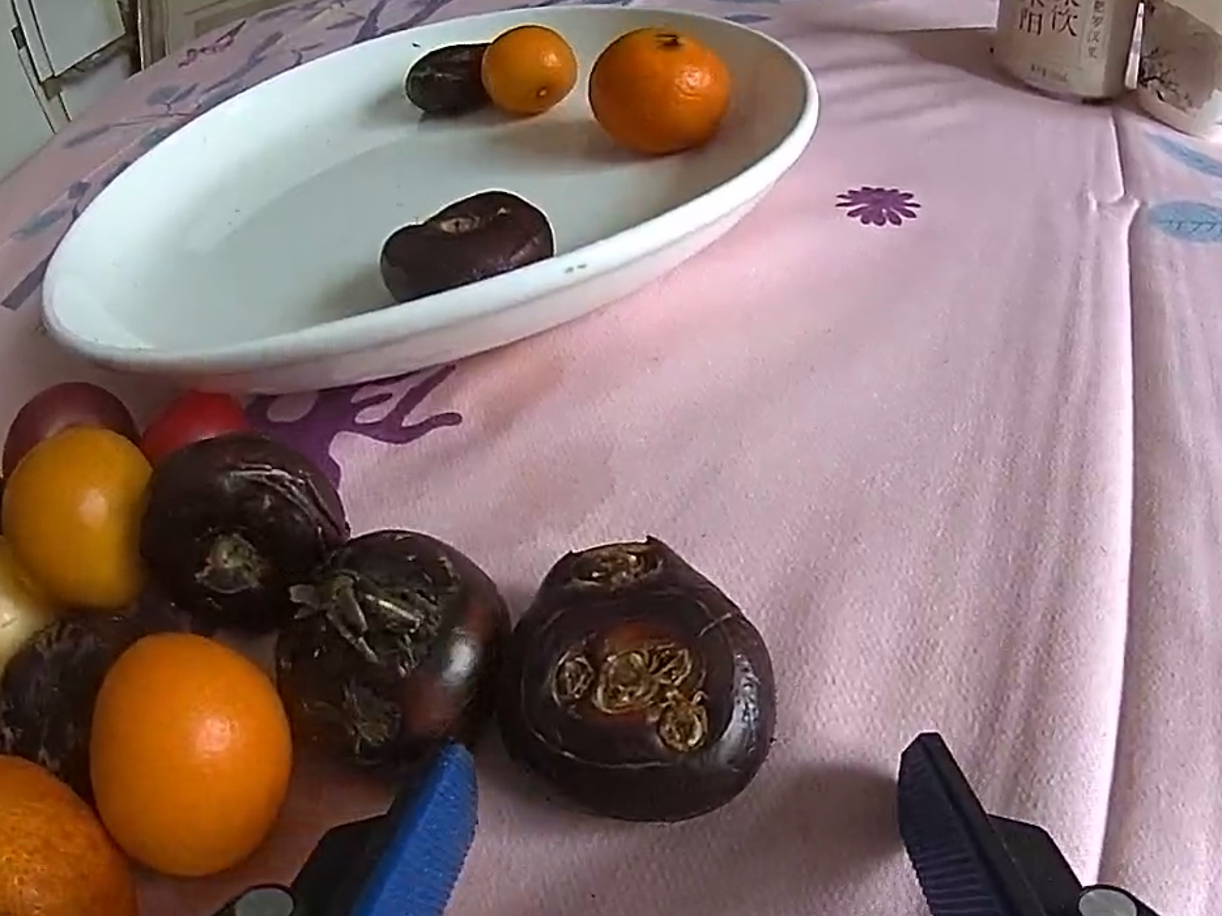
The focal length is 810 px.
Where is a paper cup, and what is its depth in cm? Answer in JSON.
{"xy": [1210, 11], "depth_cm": 22.1}
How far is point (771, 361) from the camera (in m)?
0.185
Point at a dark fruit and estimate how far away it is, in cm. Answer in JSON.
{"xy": [637, 682], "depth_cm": 11.7}
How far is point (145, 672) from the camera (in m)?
0.103
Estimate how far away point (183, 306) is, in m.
0.210
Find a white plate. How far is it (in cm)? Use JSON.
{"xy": [224, 264], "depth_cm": 22.5}
